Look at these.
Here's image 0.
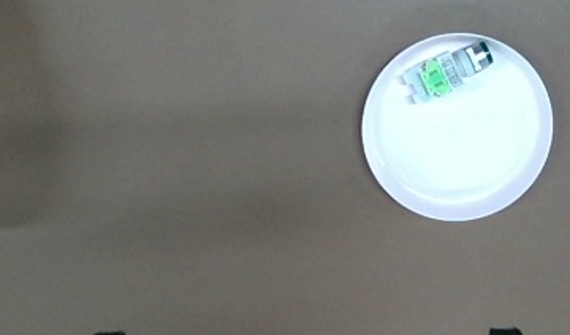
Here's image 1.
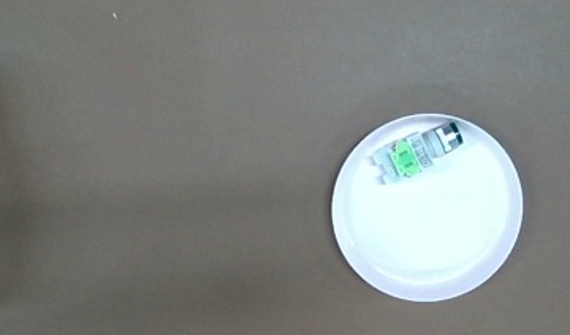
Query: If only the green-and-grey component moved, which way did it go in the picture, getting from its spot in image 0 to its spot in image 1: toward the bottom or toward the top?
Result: Toward the bottom.
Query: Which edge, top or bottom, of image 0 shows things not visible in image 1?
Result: Bottom.
